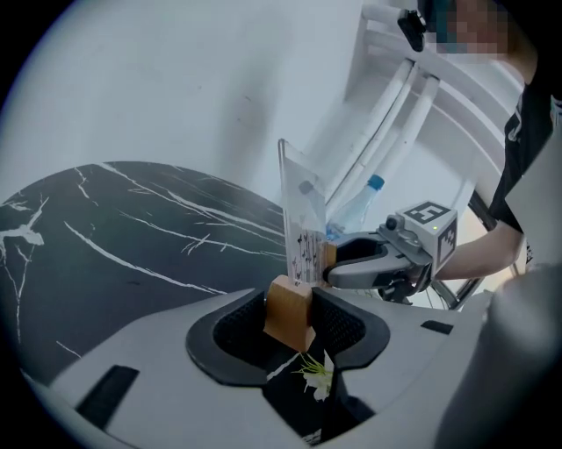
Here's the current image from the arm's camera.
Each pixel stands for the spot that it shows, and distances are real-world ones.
distance from the spot at pixel 206,271 to the spot at pixel 234,215:
0.16 m
the spot at pixel 392,275 distance from viewpoint:
0.12 m
distant one of the spot at pixel 323,276, the spot at pixel 234,215:
the spot at pixel 234,215
